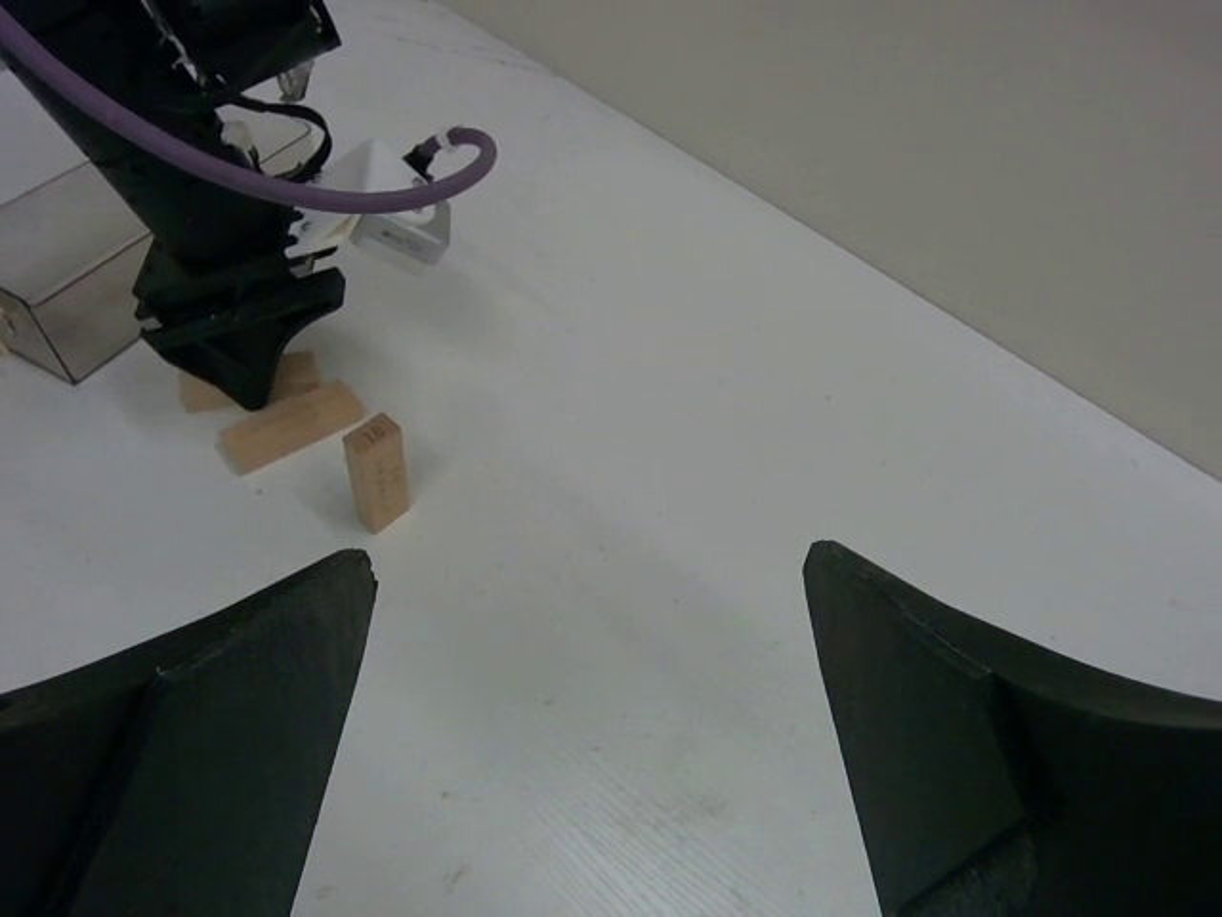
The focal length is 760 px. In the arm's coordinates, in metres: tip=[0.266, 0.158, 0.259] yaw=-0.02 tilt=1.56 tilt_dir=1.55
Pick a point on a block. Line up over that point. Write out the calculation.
Block: pixel (308, 419)
Going straight down, the gripper lands at: (511, 846)
Gap right in the image ≈ -0.134 m
Gap up in the image ≈ 0.213 m
Image right, in the arm's axes = (cos(yaw), sin(yaw)) = (cos(-0.02), sin(-0.02)) = (1.000, -0.020)
Image up, in the arm's axes = (-sin(yaw), cos(yaw)) = (0.020, 1.000)
Move = gap right · image right + gap up · image up = -0.134 · (1.000, -0.020) + 0.213 · (0.020, 1.000) = (-0.130, 0.216) m
New position = tip + move = (0.266, 0.158) + (-0.130, 0.216) = (0.136, 0.374) m
Length of the move = √((-0.130)² + 0.216²) = 0.252 m
Lined up before moving (within 0.02 m)? 0.252 ≥ 0.02, so no
